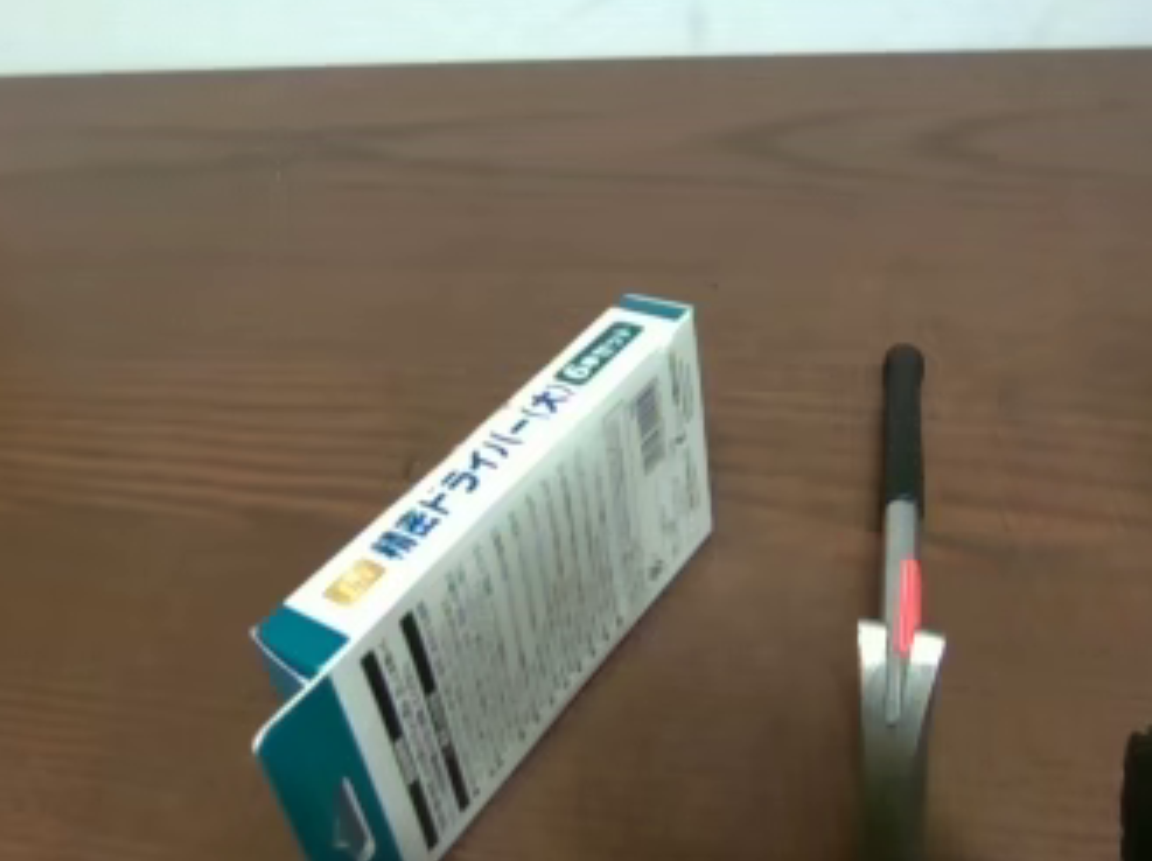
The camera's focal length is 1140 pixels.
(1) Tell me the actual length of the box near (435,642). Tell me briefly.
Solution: My estimate is 14.5 centimetres.
